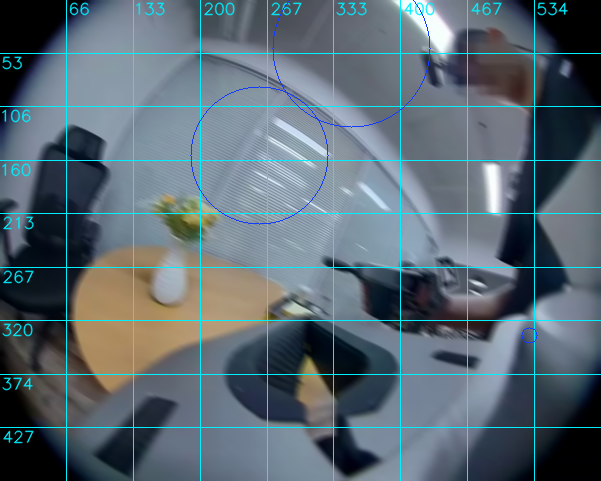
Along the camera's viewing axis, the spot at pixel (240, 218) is 1.0 metres out.
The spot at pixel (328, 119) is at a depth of 1.2 metres.
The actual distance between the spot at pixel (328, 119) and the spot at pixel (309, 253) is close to 1.4 metres.
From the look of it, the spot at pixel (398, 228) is 1.9 metres from the camera.
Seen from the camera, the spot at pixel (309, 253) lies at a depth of 1.3 metres.
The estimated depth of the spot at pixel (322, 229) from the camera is 1.3 metres.
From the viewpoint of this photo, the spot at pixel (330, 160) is 1.3 metres away.
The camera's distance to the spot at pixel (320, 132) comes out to 1.2 metres.
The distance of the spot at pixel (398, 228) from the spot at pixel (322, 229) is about 1.3 metres.
